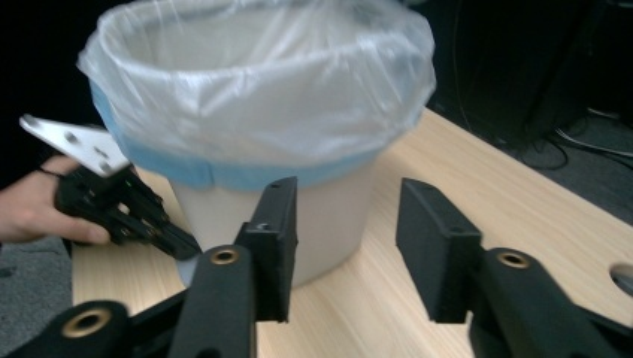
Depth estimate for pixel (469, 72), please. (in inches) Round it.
The depth is 58 inches.
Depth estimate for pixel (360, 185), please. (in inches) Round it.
The depth is 11 inches.
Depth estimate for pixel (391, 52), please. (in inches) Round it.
The depth is 8 inches.
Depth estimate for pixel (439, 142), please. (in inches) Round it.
The depth is 21 inches.
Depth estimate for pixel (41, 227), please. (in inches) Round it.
The depth is 12 inches.
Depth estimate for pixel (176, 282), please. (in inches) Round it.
The depth is 13 inches.
